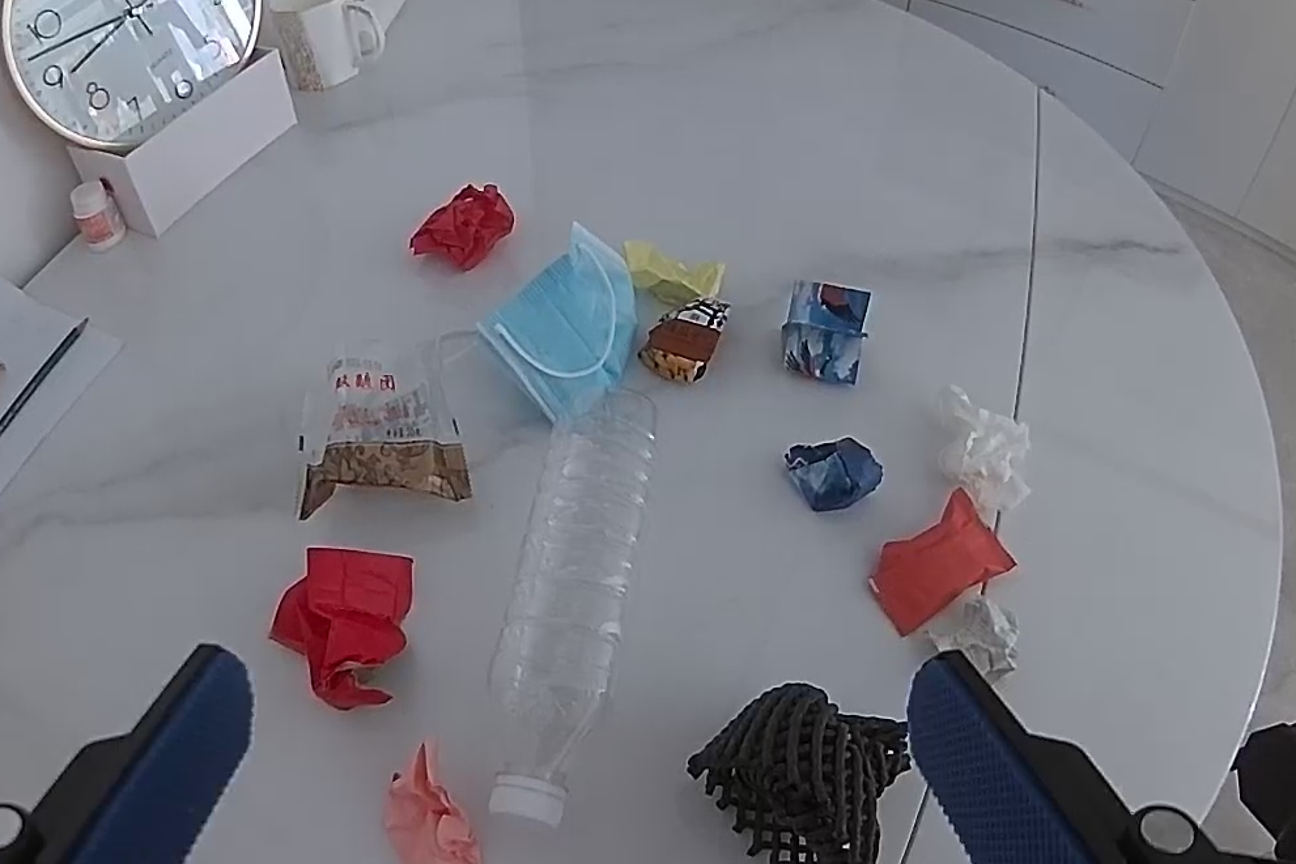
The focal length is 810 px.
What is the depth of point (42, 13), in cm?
48.9
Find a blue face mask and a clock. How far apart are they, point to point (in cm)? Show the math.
Blue face mask: pixel (566, 339), depth: about 46.1 cm
Clock: pixel (131, 8), depth: about 55.0 cm
Offset in the image plane: about 49.8 cm
Depth offset = 55.0 - 46.1 = 8.9 cm
Straight-line distance = sqrt(offset in the image plane^2 + depth offset^2) = sqrt(49.8^2 + 8.9^2) = 50.6 cm
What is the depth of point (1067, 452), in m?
0.451
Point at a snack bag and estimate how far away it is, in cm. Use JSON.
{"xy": [383, 437], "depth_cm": 42.3}
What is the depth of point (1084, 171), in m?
0.645
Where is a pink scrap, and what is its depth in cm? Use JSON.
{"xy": [436, 816], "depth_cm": 32.8}
